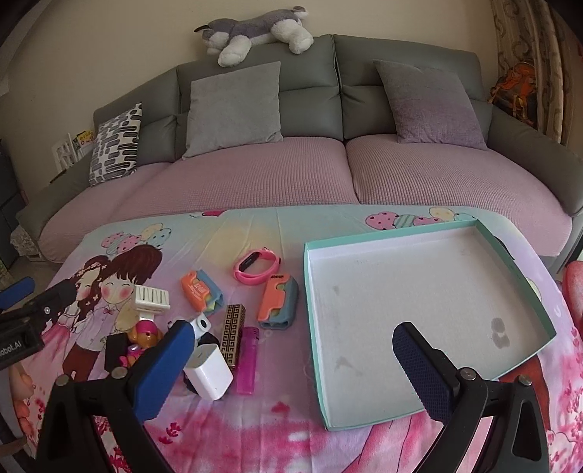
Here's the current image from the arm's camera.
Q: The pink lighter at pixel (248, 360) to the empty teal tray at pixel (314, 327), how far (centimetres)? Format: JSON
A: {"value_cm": 7.9}
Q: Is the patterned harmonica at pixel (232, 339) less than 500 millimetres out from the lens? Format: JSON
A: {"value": true}
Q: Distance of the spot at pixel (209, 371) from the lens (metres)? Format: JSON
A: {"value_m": 0.179}
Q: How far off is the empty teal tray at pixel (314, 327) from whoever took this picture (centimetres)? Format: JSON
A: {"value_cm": 22.7}
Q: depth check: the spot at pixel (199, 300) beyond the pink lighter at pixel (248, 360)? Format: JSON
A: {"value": true}
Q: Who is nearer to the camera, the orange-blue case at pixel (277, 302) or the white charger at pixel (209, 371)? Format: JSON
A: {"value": "white charger"}
